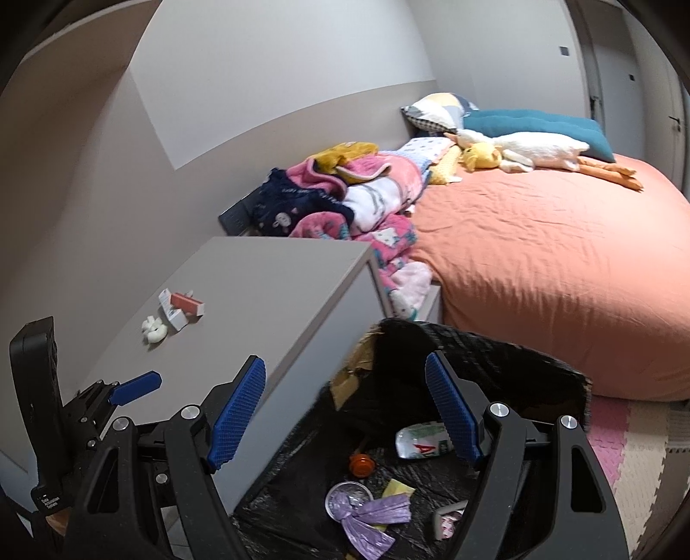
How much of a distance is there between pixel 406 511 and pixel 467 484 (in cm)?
11.2

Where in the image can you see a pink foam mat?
[613,431]

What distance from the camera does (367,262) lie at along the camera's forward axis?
0.369m

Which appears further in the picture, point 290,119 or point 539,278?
point 290,119

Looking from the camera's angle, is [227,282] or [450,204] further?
[450,204]

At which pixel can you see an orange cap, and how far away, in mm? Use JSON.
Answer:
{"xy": [362, 465], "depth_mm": 374}

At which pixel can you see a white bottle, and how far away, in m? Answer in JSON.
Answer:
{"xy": [425, 440], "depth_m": 0.369}

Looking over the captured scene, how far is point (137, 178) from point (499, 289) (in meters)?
0.941

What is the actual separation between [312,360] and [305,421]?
0.082 m

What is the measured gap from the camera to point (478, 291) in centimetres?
64.5

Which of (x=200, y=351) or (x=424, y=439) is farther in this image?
(x=424, y=439)

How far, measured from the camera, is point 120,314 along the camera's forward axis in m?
0.456

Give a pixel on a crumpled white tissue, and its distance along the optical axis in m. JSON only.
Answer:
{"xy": [154, 331], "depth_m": 0.354}

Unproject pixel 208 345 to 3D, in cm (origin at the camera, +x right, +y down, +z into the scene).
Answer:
(-18.3, 7.4, 31.5)

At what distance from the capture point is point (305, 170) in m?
0.647

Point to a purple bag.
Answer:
(375, 517)

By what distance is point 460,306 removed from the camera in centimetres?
69.3

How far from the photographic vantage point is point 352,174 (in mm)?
728

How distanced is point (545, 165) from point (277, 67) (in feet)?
4.112

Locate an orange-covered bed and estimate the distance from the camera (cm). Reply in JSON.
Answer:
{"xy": [561, 267], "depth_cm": 54.6}

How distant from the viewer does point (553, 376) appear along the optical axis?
221 mm

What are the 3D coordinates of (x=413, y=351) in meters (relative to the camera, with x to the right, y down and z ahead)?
(0.097, 0.088, 0.361)

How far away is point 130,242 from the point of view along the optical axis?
1.496 ft
